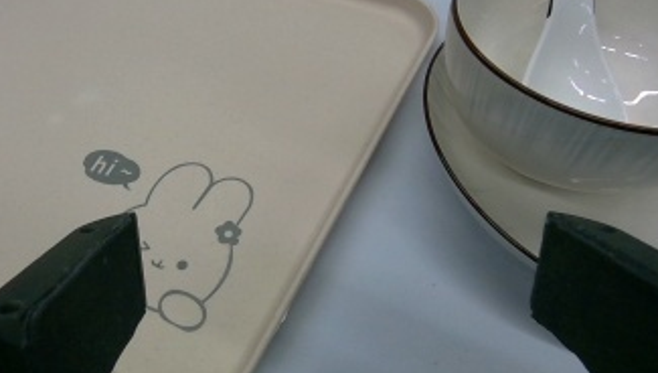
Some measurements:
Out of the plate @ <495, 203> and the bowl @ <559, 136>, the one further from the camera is the plate.
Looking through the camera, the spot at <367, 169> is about 0.21 meters away.
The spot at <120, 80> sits 0.24 meters from the camera.
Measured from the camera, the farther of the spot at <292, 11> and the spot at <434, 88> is the spot at <292, 11>.
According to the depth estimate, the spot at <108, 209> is 0.19 meters from the camera.
